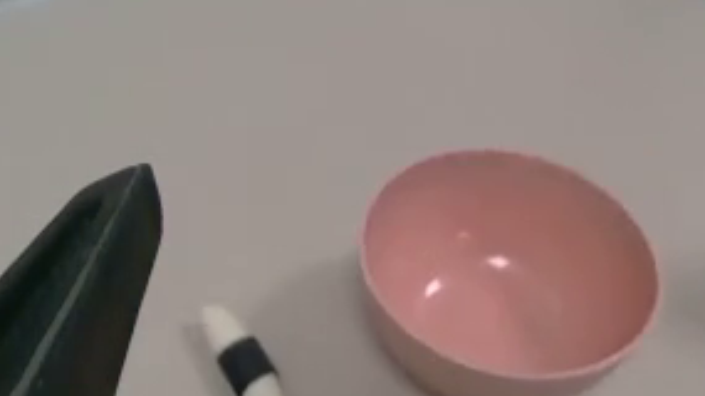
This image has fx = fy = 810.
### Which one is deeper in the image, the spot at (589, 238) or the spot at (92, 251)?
spot at (589, 238)

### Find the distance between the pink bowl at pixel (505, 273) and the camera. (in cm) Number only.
47.3

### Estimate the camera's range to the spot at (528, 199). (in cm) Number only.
47.3

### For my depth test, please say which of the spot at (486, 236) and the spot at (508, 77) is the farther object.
spot at (508, 77)

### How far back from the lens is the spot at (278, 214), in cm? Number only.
51.6

